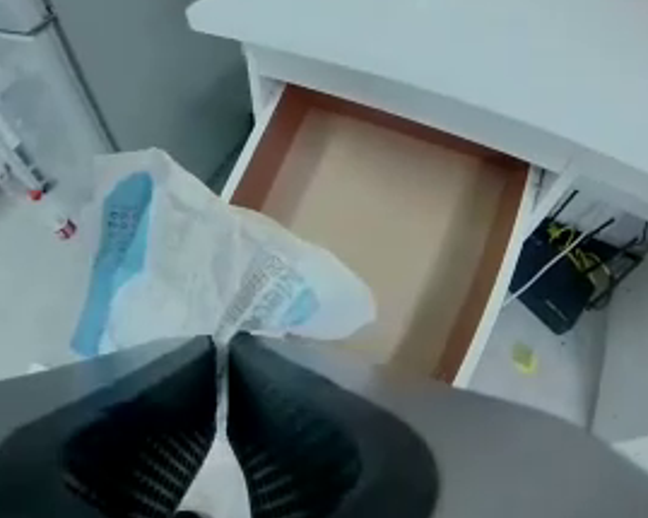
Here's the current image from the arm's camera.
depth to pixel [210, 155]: 105.6 cm
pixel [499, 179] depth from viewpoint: 46.7 cm
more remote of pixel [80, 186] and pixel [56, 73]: pixel [80, 186]
